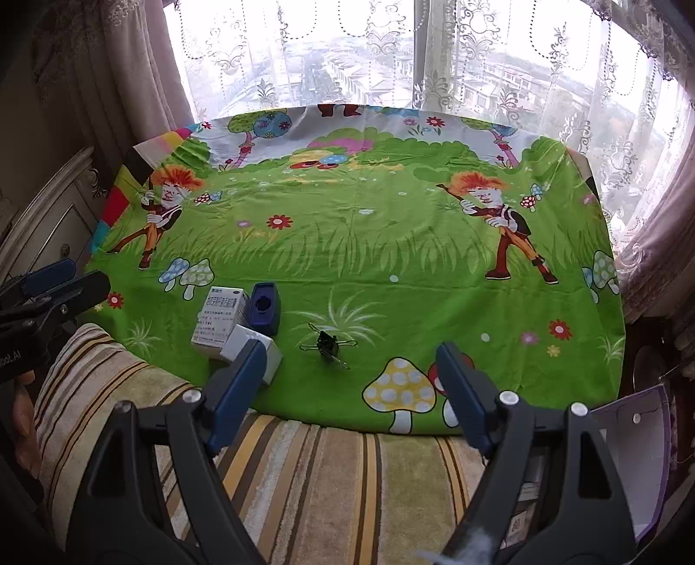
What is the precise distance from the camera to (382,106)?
1.839 ft

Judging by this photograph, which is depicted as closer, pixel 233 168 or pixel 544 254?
pixel 544 254

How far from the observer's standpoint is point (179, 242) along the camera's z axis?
0.37 metres

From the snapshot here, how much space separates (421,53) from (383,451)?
2.430ft

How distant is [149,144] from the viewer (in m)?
0.40

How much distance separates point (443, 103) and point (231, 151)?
52.5 cm

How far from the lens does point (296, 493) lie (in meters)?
0.12

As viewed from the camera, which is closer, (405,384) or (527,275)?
(405,384)

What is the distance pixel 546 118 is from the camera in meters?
0.47

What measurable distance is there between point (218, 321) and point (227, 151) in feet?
1.61

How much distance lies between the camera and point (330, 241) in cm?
34.4

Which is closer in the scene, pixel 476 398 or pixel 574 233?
pixel 476 398

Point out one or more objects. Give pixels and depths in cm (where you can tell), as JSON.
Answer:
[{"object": "black binder clip", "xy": [327, 341], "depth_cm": 23.3}, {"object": "white medicine box", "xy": [220, 320], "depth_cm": 23.0}, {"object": "striped cushion", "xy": [304, 478], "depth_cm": 13.1}, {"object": "purple-rimmed bin", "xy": [630, 461]}, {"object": "dark blue box", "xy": [263, 307], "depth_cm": 26.7}, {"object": "small plain white box", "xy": [272, 360]}]

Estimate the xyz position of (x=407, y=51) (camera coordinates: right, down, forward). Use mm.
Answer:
(140, -548, 491)

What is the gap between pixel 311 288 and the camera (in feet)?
0.98

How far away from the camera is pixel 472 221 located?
0.36 m

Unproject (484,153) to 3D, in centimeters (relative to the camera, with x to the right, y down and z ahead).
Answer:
(28.2, -24.8, 48.1)

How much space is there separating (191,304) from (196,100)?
64.5 cm
